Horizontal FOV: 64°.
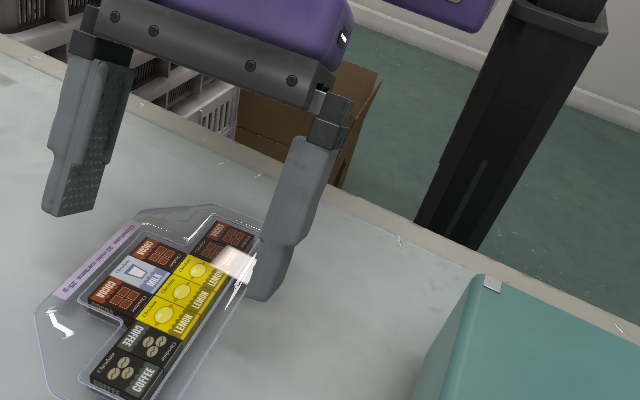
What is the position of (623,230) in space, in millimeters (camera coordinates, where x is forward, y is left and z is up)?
(1844, -1099, -110)

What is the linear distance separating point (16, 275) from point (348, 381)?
0.581ft

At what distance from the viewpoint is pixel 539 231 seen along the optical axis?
1.720 m

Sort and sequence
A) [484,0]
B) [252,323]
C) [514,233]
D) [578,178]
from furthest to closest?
[578,178]
[514,233]
[484,0]
[252,323]

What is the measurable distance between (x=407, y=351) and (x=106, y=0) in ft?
0.734

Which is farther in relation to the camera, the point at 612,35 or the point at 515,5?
the point at 612,35

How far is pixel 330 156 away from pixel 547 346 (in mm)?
116

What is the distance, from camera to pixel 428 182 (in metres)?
1.798

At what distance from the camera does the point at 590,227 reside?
5.938ft

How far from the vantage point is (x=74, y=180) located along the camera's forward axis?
0.779ft

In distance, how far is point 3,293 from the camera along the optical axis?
0.250 metres

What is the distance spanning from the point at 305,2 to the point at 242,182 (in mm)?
183

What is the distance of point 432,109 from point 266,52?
2152mm

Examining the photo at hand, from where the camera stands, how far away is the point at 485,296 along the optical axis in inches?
8.49

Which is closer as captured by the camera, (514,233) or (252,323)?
(252,323)

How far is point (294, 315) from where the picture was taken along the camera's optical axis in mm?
280

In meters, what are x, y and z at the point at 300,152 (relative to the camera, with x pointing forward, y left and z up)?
(0.212, 0.008, 0.020)

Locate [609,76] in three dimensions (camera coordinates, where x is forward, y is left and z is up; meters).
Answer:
(2.528, -1.437, 0.613)

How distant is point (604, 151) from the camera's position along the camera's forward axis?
7.629 feet

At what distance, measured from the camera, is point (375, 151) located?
1.878m

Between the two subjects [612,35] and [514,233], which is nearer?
[514,233]

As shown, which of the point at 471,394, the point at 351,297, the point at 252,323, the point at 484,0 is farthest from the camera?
the point at 484,0

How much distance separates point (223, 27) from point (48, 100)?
24.4 centimetres
